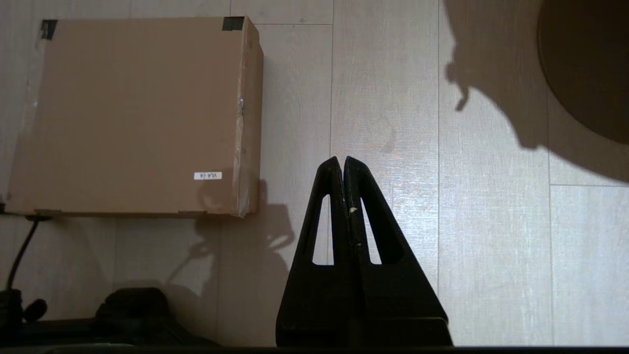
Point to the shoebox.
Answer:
(128, 116)

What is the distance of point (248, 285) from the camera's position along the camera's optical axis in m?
0.558

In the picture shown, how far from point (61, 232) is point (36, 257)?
0.068 meters

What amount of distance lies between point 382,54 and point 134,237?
21.54 inches

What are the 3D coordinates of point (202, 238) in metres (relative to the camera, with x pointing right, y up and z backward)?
(-0.205, -0.108, -0.568)

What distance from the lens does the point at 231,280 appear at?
562mm

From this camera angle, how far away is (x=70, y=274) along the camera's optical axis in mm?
586

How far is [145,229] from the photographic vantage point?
577 millimetres

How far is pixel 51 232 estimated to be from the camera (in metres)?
0.589

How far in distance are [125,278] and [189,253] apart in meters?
0.135

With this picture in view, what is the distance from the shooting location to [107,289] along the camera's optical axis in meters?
0.579

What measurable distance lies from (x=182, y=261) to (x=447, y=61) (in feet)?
1.898

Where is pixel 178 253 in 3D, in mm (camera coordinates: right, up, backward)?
(-253, -137, -575)

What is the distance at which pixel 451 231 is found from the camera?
51.9cm

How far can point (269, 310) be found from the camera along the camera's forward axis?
1.804 feet
